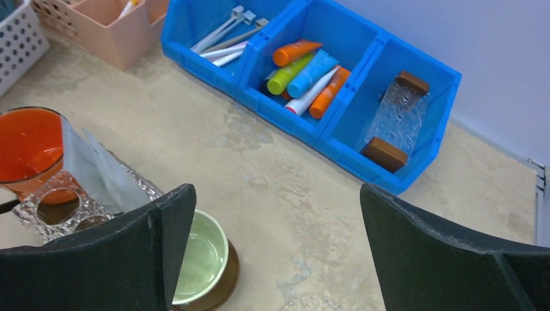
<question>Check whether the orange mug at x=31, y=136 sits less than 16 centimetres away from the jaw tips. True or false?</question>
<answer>False</answer>
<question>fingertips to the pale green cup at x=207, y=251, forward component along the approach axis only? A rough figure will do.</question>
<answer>4 centimetres</answer>
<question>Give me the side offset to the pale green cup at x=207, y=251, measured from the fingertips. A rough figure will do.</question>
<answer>8 centimetres left</answer>
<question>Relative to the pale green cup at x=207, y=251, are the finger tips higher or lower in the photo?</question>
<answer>Higher</answer>
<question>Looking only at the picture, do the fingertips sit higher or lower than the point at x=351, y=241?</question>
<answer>Higher</answer>
